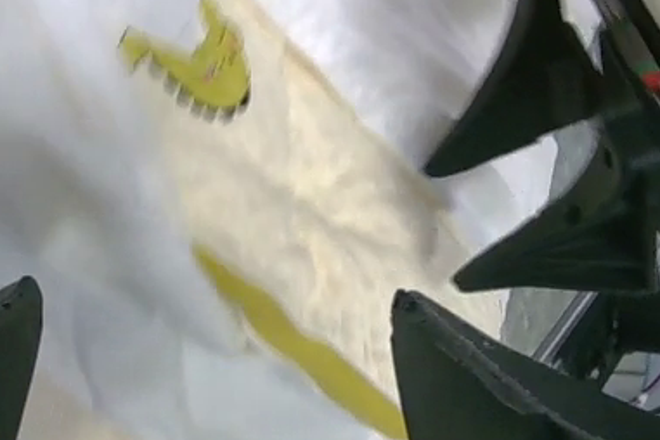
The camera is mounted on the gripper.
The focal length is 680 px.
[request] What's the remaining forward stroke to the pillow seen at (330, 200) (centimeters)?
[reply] 12.7
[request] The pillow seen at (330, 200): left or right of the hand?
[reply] right
